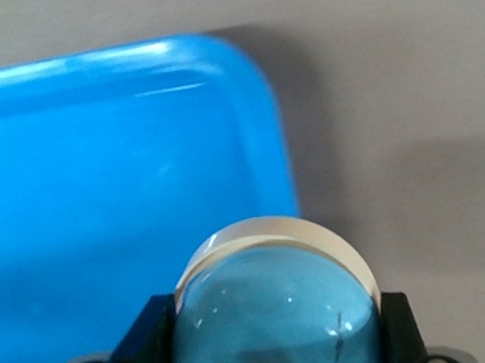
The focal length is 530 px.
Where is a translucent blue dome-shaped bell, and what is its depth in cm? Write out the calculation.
Position in the image: (276, 325)
Opposite edges: (175, 332), (379, 332)
Span in pixels = 379 - 175 = 204 px
Actual span ≈ 5.3 cm
Distance = focal length * actual span / span in pixels = 530 * 5.3 / 204 = 13.8 cm
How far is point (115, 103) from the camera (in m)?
0.25
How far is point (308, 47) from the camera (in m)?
0.23
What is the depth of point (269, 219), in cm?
15.8
